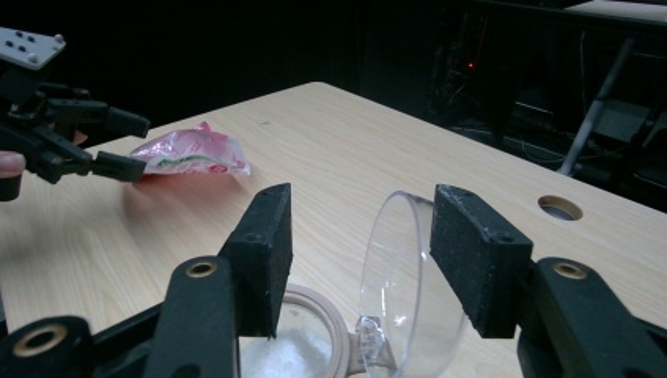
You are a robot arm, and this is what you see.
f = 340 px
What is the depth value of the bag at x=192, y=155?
0.421 m
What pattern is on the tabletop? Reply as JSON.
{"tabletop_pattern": "wood grain"}
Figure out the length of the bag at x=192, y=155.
0.128 m
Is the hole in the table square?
No, it's round.
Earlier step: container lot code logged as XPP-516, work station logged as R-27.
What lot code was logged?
The logged lot code was XPP-516.
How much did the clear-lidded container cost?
Can't tell from the photo.
